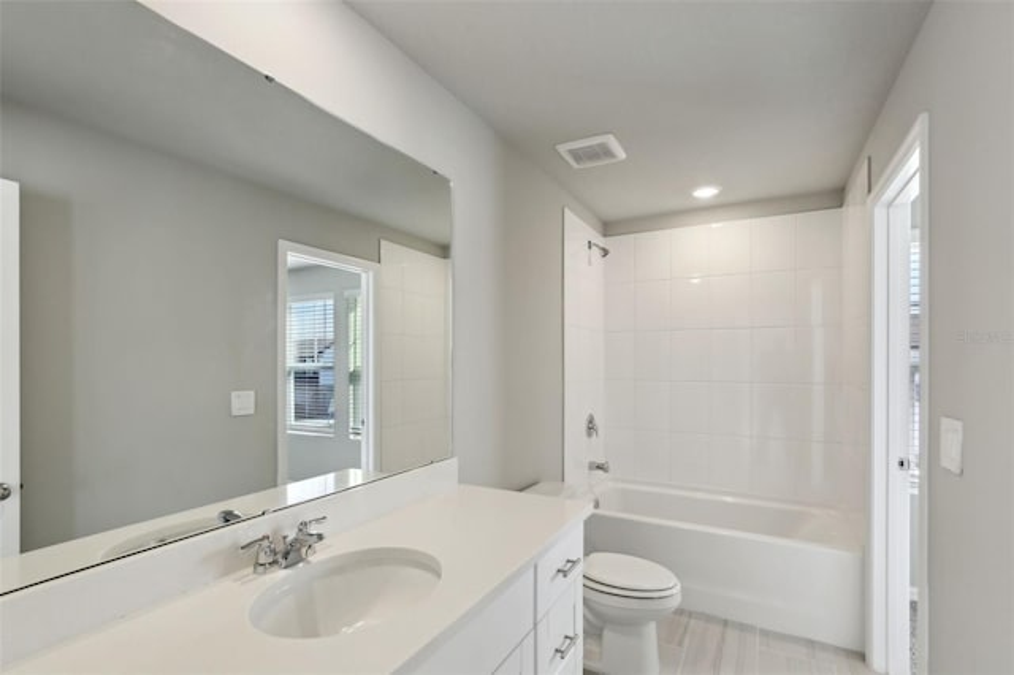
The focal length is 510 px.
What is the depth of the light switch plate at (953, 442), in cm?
125.2
